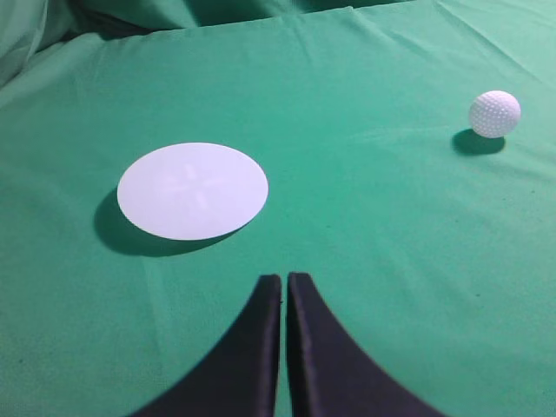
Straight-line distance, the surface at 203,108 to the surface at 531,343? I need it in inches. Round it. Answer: 14 inches
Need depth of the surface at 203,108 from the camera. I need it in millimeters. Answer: 463 millimeters
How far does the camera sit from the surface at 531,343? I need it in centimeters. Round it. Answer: 23 centimeters
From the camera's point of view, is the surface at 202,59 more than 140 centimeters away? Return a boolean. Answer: false
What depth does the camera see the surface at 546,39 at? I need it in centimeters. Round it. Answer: 52 centimeters
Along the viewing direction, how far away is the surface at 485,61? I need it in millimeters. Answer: 490 millimeters
